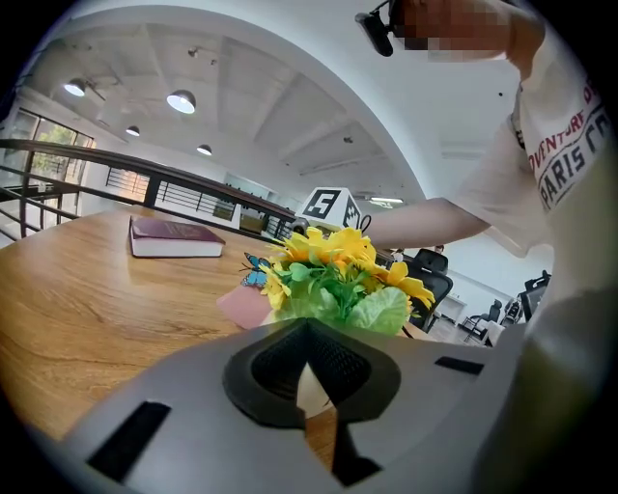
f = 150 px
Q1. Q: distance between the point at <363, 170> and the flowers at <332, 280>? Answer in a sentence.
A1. They're about 4.70 metres apart.

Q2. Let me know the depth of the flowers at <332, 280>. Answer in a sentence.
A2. That's 0.12 metres.

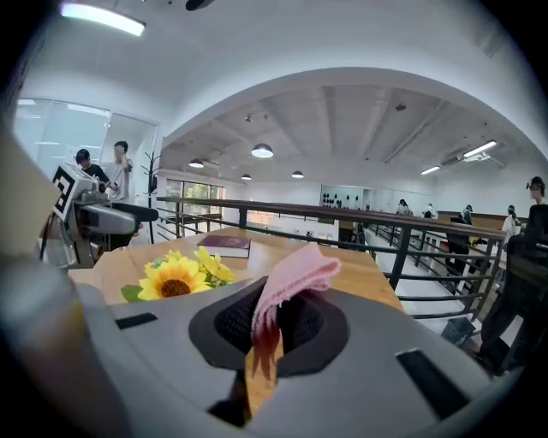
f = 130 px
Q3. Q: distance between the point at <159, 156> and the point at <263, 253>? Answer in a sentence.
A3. They're about 2.58 metres apart.

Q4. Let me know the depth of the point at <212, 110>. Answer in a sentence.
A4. That's 1.30 metres.

